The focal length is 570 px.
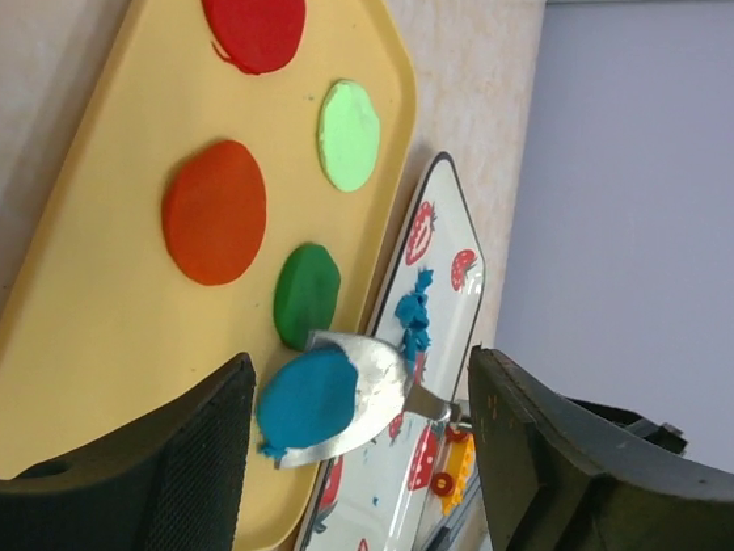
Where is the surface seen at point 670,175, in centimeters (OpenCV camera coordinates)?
(42.1, -13.9, 78.2)

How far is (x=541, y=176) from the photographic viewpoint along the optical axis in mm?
855

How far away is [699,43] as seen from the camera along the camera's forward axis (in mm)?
756

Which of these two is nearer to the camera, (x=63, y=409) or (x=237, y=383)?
(x=237, y=383)

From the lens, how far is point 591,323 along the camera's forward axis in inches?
33.04

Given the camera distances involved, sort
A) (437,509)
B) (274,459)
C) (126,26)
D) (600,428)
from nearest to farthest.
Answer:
1. (600,428)
2. (126,26)
3. (274,459)
4. (437,509)

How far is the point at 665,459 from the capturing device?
81 mm

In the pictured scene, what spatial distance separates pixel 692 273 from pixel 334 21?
2.245 feet

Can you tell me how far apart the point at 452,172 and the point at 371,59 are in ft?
0.515

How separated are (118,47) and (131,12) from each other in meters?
0.013

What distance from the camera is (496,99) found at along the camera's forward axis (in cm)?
63.3

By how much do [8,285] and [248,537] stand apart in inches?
7.70

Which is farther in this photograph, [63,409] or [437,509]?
[437,509]

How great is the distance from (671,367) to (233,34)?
30.95 inches

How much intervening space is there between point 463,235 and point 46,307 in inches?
17.51

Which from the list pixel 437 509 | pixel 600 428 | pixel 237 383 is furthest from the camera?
pixel 437 509

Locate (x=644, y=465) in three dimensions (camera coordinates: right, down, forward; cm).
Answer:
(3.8, 2.6, 7.6)

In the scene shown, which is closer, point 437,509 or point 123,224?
point 123,224

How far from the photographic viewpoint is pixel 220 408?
10.7 centimetres

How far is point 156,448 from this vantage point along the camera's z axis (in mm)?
83

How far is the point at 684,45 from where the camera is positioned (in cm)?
76.3

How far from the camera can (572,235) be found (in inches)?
33.16

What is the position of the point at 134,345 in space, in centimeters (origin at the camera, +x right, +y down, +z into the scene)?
(-8.7, 2.6, 21.1)
